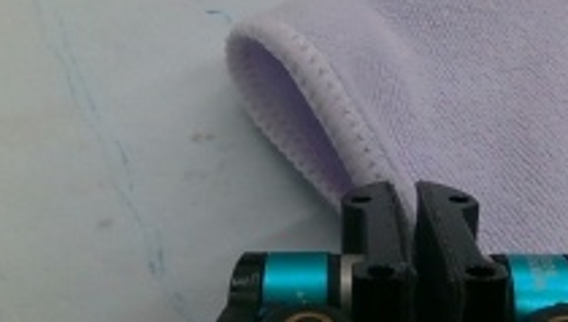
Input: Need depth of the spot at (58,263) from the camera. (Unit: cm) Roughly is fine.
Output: about 11 centimetres
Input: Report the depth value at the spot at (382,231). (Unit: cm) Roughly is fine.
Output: about 8 centimetres
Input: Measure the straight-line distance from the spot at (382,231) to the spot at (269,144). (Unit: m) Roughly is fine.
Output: about 0.05 metres
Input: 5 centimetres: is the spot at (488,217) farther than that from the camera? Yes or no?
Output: yes
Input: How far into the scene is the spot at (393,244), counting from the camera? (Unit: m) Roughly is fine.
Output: about 0.08 metres
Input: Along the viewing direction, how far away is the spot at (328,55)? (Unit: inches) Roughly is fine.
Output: about 4 inches
